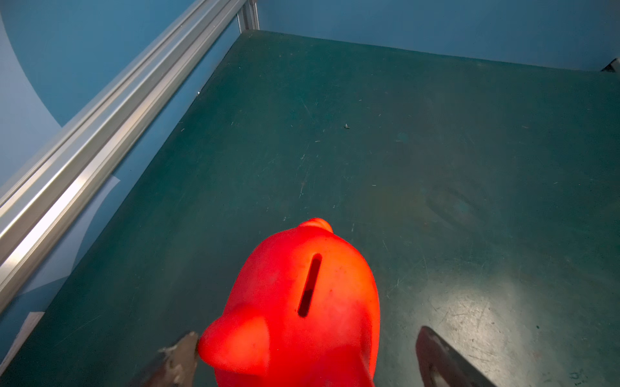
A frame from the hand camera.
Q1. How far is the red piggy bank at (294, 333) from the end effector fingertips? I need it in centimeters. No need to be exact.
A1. Looks like 1 cm.

